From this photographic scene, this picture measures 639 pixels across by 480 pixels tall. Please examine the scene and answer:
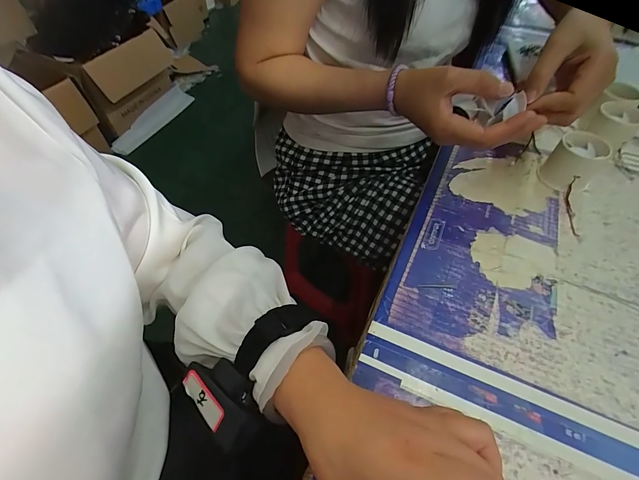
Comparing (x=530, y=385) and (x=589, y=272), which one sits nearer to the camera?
(x=530, y=385)

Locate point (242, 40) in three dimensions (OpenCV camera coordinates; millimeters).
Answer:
(-120, -313, 527)

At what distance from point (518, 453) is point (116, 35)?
1.727 m

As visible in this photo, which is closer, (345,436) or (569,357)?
(345,436)

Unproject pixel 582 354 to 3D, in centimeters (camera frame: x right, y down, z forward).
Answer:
(22.2, 9.7, 28.3)

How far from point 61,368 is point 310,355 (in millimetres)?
145

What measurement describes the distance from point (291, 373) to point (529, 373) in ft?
0.645

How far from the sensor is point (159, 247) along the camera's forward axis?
293 millimetres

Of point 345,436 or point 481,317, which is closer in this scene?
point 345,436

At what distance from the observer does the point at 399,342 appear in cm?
29.0

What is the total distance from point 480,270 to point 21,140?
35.9 centimetres

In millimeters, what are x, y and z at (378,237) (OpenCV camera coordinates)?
(97, -4, 547)

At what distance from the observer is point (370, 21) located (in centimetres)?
40.0

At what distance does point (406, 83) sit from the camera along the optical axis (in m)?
0.347

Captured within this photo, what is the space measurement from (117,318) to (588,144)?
1.649ft

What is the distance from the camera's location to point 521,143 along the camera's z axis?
0.447m

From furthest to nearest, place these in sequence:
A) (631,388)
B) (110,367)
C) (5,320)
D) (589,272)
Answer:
(589,272) > (631,388) > (110,367) > (5,320)

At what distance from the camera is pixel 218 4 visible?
2255 mm

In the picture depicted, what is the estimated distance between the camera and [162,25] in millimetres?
1813

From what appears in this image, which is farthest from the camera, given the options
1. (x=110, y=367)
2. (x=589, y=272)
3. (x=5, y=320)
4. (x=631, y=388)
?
(x=589, y=272)

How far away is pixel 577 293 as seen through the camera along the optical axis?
31.8 centimetres

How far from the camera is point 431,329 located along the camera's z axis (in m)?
0.294

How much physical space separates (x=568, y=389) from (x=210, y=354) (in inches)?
11.24
